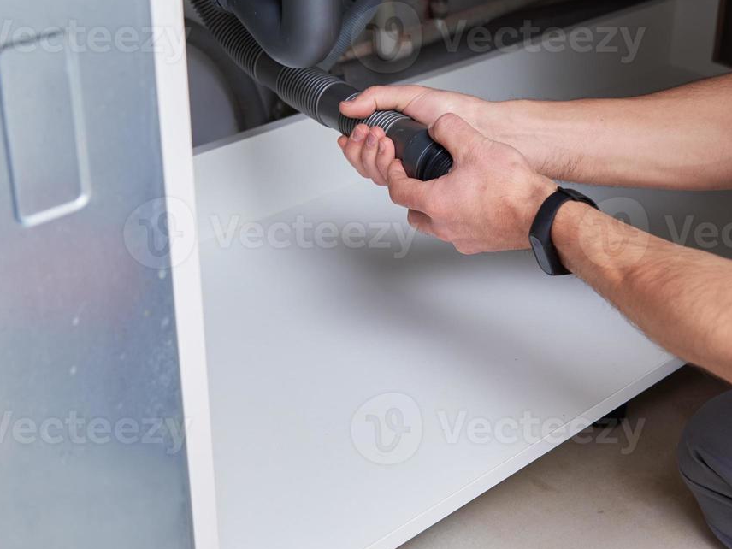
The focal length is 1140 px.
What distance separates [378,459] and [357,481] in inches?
1.4

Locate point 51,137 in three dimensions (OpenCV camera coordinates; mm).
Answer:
(-184, -81, 686)

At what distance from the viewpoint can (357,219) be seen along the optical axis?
1.52m

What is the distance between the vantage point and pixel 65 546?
2.68 feet

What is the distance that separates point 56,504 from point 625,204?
3.19 feet

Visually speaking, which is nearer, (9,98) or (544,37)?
(9,98)

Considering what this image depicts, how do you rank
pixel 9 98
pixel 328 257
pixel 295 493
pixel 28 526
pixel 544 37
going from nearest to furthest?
1. pixel 9 98
2. pixel 28 526
3. pixel 295 493
4. pixel 328 257
5. pixel 544 37

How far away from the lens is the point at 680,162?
1.11 metres

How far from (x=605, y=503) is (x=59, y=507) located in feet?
2.22

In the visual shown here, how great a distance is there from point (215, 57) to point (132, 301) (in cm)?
79

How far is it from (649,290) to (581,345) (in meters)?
0.48

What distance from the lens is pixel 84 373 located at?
2.51 ft

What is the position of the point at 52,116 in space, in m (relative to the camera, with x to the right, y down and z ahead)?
(-0.18, -0.09, 0.68)

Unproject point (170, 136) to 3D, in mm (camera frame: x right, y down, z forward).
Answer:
(-124, -88, 736)

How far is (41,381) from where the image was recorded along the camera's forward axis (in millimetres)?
745

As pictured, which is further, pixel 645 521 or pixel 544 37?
pixel 544 37

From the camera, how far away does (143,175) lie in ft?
2.43

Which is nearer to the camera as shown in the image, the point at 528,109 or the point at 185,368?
the point at 185,368

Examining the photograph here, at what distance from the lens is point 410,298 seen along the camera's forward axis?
1.38 meters

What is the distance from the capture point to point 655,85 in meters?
1.88

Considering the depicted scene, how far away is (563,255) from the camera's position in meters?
0.90

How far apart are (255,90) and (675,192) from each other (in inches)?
24.0

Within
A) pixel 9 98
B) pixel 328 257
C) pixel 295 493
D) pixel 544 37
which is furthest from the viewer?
pixel 544 37
